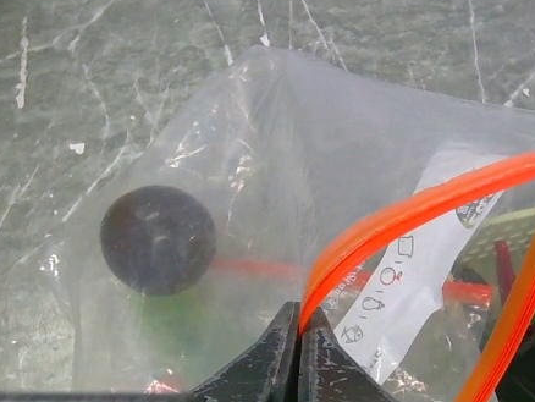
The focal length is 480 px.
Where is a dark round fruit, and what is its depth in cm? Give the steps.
Pixel: (158, 238)
Endpoints: (100, 241), (215, 241)
Span in pixels = 215 − 100 = 115 px
Physical span ≈ 8.9 cm
Depth = focal length × physical span / span in pixels = 480 × 8.9 / 115 = 37.1 cm
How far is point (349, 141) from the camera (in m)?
0.421
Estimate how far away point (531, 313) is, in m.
0.174
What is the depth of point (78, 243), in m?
0.370
